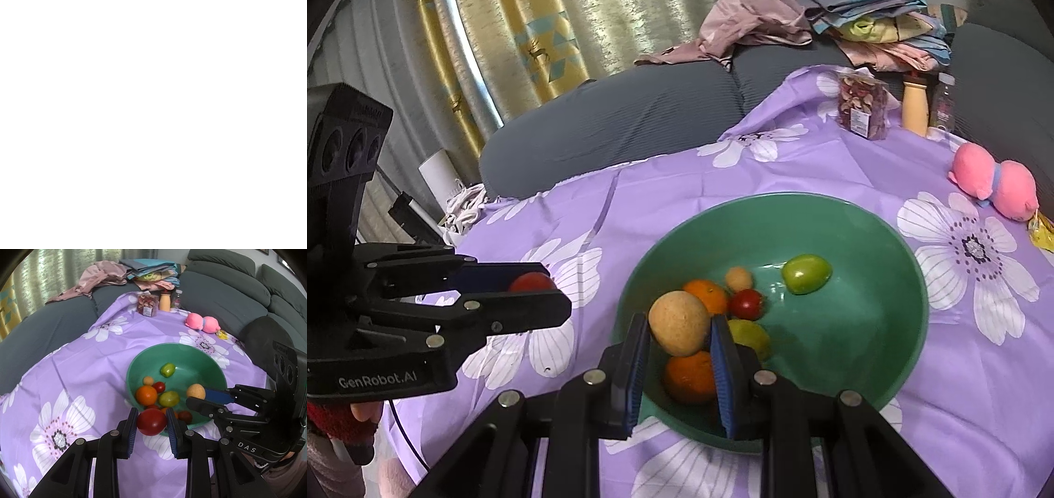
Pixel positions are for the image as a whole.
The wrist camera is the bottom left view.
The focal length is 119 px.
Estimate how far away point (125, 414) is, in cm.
22.2
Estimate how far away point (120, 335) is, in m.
0.393
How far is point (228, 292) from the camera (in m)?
0.450
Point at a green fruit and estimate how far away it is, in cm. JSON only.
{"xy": [168, 369], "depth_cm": 29.4}
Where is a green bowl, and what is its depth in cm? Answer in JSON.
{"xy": [211, 364], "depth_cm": 25.3}
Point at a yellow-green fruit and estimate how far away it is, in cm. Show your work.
Location: (169, 398)
Endpoints: (158, 402), (179, 396)
Apparent size = √((179 - 158)² + (402 - 396)²) = 22 px
Actual size ≈ 4.7 cm
Distance from the camera = focal length × actual size / apparent size = 119 × 4.7 / 22 = 25.4 cm
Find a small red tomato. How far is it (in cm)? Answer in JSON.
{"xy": [159, 387], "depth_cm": 26.7}
